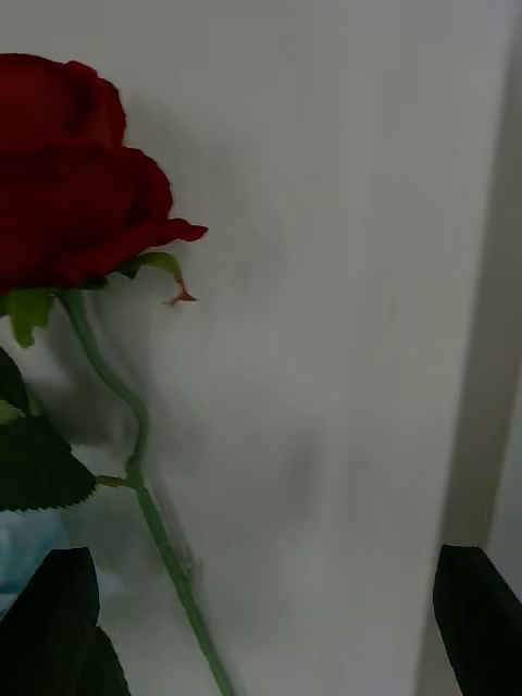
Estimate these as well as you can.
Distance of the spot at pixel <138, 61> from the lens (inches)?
The spot at pixel <138, 61> sits about 5.8 in away.

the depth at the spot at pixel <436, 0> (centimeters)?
The camera is 14.0 cm from the spot at pixel <436, 0>.

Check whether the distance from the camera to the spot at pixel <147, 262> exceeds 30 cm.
no

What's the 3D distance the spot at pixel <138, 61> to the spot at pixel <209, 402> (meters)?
Approximately 0.127 m.

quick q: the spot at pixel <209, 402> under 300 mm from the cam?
yes

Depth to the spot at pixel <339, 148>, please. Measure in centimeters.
That's 15.1 cm.

